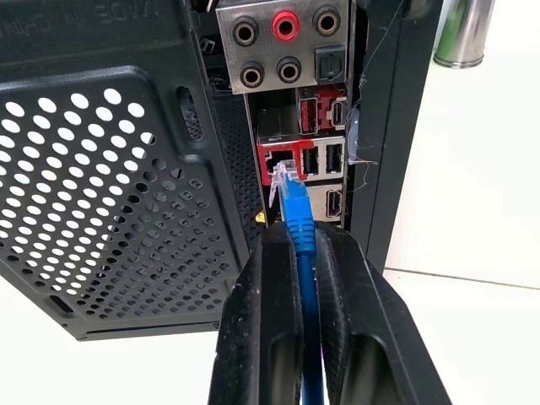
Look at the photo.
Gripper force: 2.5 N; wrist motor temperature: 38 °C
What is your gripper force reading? My gripper force reading is 2.5 N.
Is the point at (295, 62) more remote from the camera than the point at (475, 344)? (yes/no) No.
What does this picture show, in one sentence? It shows my black gripper holding a blue network cable up to the ports on the back of a black computer case.
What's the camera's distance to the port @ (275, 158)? Approximately 12.2cm.
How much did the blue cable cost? I can't tell the cable's price from the photo.
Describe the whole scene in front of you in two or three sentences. My black gripper is holding a blue cable with a clear plastic connector near the back of a black computer case. The case has a perforated metal area on the left and a panel of audio jacks and other ports, some of them red. The case is on a white surface, and part of a shiny cylindrical object shows at the top right.
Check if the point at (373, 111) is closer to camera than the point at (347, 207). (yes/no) Yes.
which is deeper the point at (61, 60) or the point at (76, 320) The point at (76, 320).
